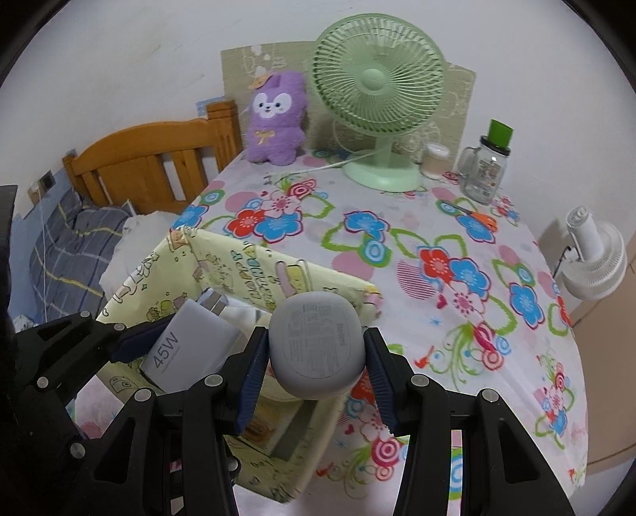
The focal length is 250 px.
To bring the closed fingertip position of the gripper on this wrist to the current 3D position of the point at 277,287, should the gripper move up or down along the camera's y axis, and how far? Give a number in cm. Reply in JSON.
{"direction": "up", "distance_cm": 2.3}

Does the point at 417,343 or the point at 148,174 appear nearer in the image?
the point at 417,343

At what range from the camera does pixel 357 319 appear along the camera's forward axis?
113 millimetres

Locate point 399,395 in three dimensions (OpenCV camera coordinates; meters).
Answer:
(0.027, 0.041, 0.069)

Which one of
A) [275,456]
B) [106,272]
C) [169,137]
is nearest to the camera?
[275,456]

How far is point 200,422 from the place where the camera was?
0.055 m

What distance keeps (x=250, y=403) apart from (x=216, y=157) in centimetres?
65.0

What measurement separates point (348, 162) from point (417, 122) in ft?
0.620

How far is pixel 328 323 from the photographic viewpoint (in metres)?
0.109

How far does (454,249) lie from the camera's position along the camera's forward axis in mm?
334

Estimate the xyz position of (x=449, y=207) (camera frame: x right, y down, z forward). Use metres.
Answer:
(0.258, -0.125, 0.412)

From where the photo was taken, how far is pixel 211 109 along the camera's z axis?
461 mm

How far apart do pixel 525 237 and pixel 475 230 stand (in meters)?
0.152

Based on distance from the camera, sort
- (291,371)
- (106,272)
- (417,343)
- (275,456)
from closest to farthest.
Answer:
(291,371) < (275,456) < (417,343) < (106,272)

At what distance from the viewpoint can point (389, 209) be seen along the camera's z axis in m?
0.392

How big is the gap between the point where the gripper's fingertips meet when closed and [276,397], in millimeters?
81

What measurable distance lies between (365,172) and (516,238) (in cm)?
33.5

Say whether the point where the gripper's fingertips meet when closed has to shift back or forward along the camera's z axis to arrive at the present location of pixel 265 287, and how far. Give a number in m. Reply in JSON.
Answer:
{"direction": "forward", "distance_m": 0.084}

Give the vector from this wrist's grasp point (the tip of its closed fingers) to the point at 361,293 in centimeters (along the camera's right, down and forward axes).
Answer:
(3.1, -2.1, 4.2)

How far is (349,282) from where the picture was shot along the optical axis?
173 mm

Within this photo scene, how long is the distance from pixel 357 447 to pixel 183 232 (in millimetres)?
258

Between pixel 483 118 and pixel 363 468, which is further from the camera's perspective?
pixel 483 118

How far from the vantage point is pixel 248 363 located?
88 mm

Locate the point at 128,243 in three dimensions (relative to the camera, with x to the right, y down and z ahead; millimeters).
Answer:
(-429, -66, 439)

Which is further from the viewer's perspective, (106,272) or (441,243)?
(106,272)

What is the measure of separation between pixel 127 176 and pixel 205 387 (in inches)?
36.57

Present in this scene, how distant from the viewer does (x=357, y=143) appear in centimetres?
53.6
